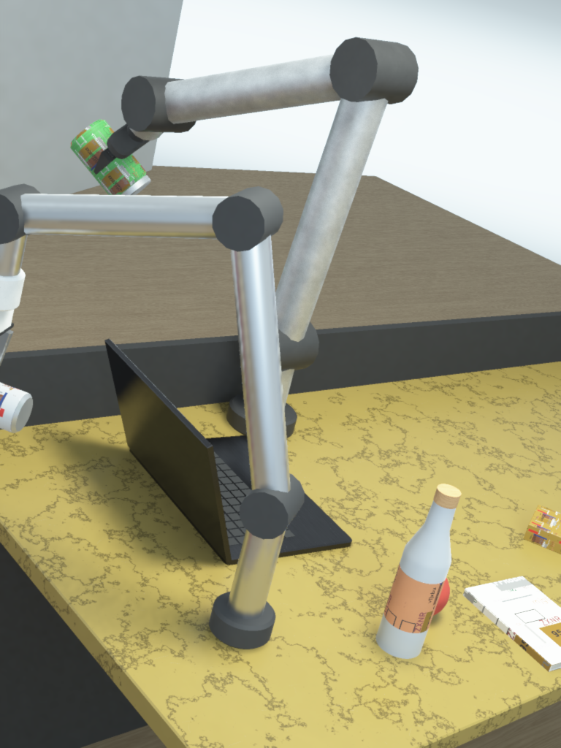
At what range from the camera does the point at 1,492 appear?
5.065 ft

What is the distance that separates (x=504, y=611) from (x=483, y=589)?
0.172ft

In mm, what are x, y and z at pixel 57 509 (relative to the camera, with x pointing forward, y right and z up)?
(1537, -309, -187)

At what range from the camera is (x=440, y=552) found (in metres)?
1.354

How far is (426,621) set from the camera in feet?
4.569

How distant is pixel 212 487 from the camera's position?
1.430m

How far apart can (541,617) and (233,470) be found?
1.673ft

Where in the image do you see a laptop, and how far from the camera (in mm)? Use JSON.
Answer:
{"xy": [196, 470], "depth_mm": 1465}

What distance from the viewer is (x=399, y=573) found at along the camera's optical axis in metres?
1.382

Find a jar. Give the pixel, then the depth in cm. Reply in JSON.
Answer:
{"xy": [115, 172], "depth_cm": 208.0}

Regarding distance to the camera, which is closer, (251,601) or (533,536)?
(251,601)

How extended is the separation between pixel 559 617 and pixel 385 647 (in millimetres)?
299

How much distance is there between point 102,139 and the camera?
2074mm

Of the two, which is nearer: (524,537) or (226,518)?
(226,518)

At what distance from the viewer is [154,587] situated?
1.423 meters

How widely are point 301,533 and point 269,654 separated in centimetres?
27.9

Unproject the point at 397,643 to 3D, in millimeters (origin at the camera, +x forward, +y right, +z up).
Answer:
(1400, 147, -339)

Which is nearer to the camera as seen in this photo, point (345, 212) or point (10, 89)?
point (345, 212)

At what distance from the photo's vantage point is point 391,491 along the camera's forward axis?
5.952 ft
